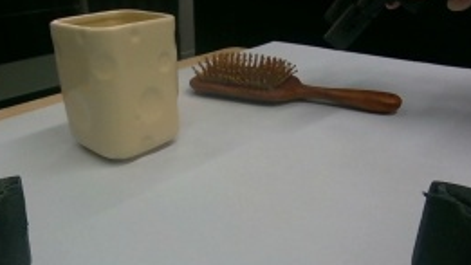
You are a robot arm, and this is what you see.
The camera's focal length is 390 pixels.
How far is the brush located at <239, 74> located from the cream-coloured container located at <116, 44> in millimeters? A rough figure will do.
about 202 millimeters
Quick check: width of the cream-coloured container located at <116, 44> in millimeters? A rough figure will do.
about 98 millimeters
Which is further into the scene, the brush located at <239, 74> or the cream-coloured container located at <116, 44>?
the brush
